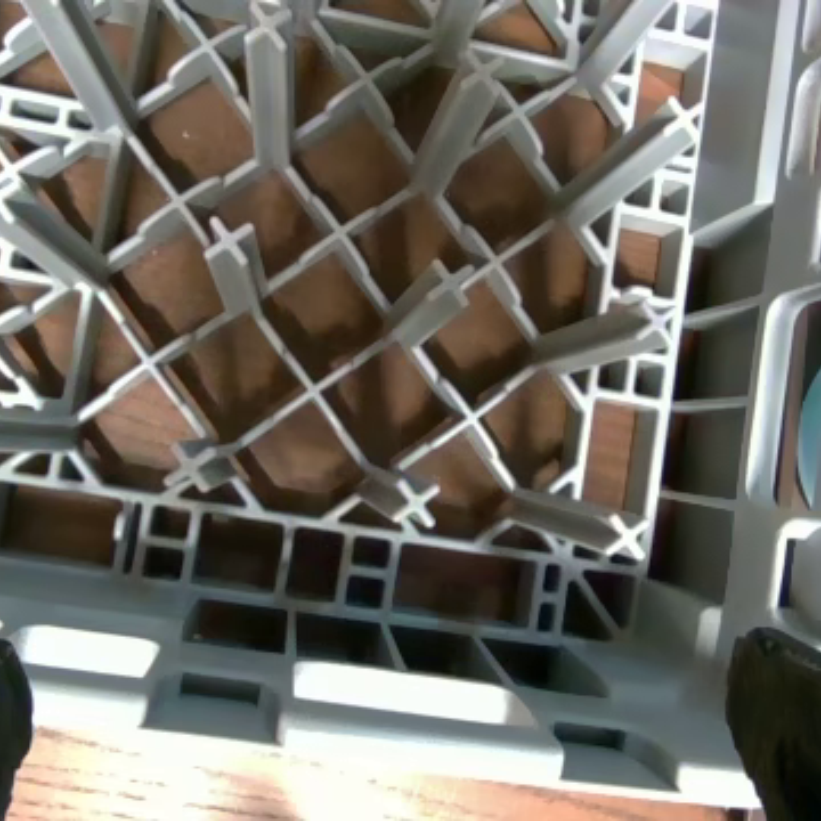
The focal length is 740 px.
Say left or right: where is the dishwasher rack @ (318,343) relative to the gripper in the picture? Left
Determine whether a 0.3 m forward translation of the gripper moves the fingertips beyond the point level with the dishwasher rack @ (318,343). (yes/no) Yes
